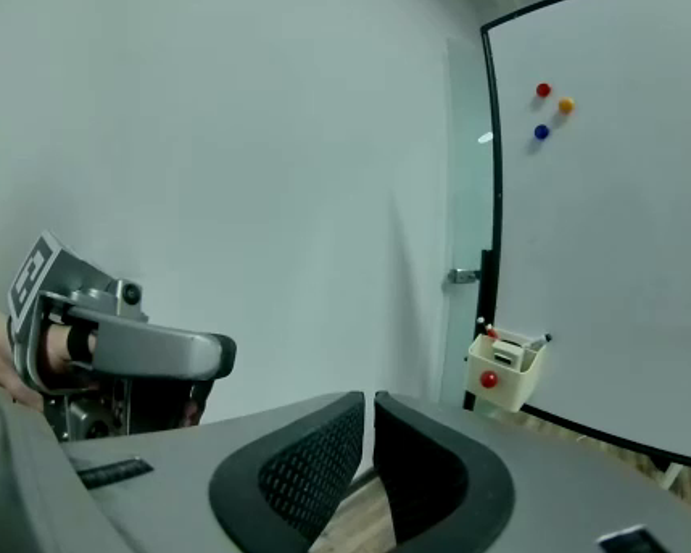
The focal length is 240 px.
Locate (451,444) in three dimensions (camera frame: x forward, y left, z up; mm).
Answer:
(58, -29, -48)

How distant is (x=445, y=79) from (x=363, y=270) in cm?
111.8

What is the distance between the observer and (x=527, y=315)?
0.386m

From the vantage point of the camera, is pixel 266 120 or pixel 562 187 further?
pixel 266 120

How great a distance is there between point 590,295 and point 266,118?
0.841m

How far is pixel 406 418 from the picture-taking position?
75mm

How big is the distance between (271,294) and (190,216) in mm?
287

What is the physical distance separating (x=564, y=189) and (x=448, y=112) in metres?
0.981

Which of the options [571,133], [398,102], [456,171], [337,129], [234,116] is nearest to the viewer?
[571,133]

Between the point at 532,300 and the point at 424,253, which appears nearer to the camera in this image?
the point at 532,300

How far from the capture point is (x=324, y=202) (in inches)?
28.62

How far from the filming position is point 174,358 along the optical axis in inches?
4.35

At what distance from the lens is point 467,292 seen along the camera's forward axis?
3.659ft

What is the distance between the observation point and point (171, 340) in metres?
0.111

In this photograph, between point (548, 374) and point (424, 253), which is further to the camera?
point (424, 253)

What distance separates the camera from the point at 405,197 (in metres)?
0.914

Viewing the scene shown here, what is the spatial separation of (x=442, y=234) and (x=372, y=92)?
682 mm

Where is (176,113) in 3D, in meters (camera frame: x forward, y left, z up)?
(0.477, 0.428, 0.393)

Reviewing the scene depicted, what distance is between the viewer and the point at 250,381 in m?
0.659

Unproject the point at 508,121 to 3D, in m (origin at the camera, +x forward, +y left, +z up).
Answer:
(0.382, -0.328, 0.321)

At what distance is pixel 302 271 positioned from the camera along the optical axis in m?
0.714

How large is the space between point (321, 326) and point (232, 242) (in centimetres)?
36.5

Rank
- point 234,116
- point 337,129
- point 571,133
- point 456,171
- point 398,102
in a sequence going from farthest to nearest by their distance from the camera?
point 456,171 > point 398,102 > point 337,129 > point 234,116 > point 571,133
